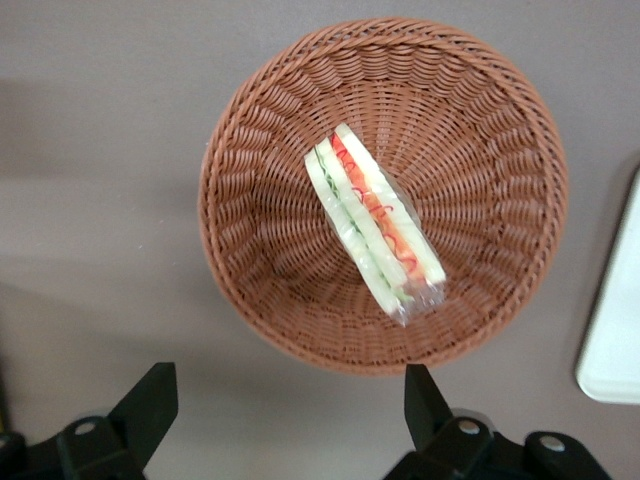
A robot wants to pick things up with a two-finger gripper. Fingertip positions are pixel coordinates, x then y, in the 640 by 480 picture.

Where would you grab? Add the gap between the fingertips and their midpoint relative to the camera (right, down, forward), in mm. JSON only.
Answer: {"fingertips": [[346, 279], [442, 225]], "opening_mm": 76, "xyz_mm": [49, 5, 270]}

